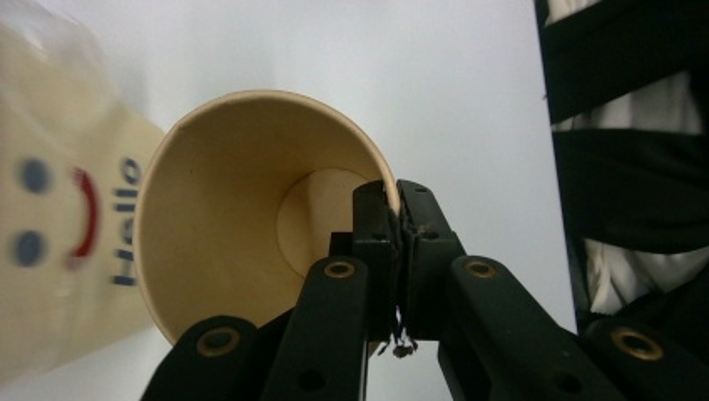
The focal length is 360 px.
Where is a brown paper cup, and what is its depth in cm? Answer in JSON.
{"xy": [261, 162], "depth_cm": 15.4}
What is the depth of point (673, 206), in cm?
20.8
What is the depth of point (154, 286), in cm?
9.9
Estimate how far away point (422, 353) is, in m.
0.223
